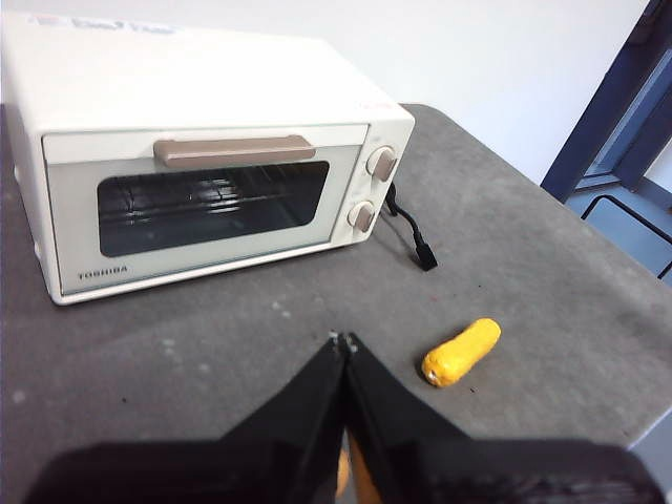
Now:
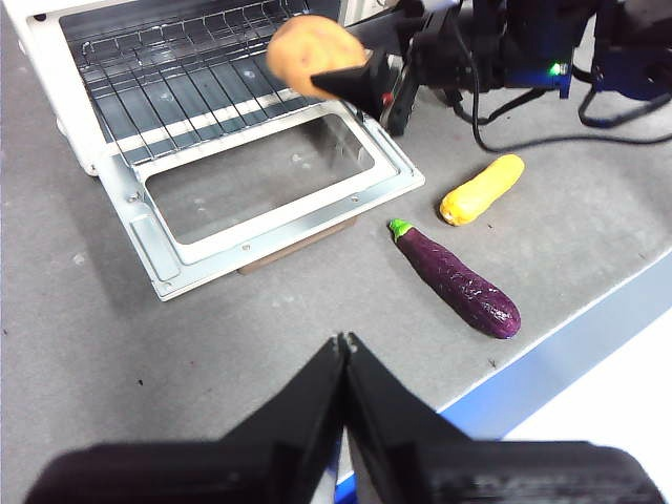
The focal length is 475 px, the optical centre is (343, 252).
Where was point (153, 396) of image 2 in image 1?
out of view
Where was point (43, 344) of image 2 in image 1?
out of view
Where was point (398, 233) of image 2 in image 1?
hidden
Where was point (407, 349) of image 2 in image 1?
out of view
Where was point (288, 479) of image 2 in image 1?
on the gripper
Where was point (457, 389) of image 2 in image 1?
out of view
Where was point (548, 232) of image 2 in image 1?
[531, 401]
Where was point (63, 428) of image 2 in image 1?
out of view
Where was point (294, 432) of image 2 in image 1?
on the gripper
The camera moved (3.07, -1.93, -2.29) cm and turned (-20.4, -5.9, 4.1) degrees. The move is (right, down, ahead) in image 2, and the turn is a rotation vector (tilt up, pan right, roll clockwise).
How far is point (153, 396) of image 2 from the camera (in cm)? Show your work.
In image 1: out of view, so can't triangulate
Estimated depth ≈ 40.1 cm
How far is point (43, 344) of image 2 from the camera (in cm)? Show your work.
In image 1: out of view, so can't triangulate
Estimated depth ≈ 40.8 cm
